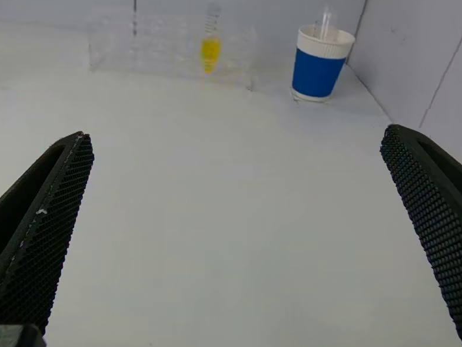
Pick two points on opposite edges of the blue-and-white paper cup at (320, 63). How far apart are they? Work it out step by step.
Actual size ~ 8.5 cm
Opposite edges: (314, 101), (325, 41)
Size in the image = sqrt((325 - 314)**2 + (101 - 41)**2) = 61 px
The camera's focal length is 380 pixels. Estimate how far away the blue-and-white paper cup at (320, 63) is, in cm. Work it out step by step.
Depth = focal length * actual size / size in the image = 380 * 8.5 / 61 = 53.0 cm
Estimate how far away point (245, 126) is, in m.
0.467
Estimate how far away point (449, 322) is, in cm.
26.6
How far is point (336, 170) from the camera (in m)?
0.410
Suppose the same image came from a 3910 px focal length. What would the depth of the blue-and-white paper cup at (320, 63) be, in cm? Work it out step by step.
Depth = focal length * actual size / size in the image = 3910 * 8.5 / 61 = 544.8 cm
